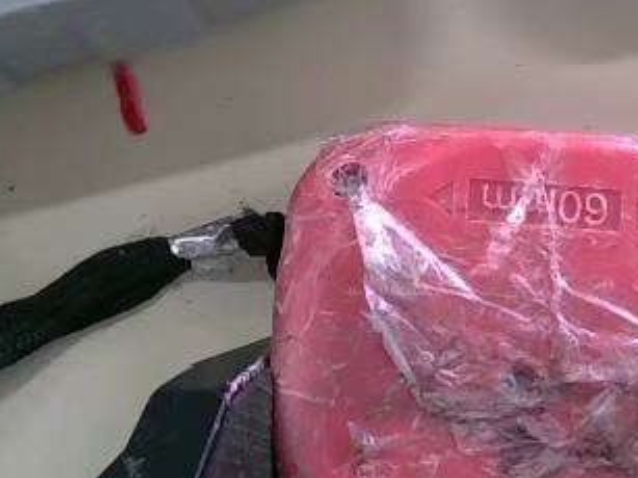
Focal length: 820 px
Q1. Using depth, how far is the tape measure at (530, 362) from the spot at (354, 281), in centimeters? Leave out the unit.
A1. 2.1

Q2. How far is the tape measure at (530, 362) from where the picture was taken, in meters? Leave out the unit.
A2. 0.085

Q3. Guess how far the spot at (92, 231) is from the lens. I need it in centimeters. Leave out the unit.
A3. 11.1

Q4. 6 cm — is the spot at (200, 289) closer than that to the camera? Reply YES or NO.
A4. NO.

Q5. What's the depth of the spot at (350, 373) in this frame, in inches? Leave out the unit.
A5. 3.5

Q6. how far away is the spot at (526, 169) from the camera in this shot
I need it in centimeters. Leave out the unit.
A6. 9.0

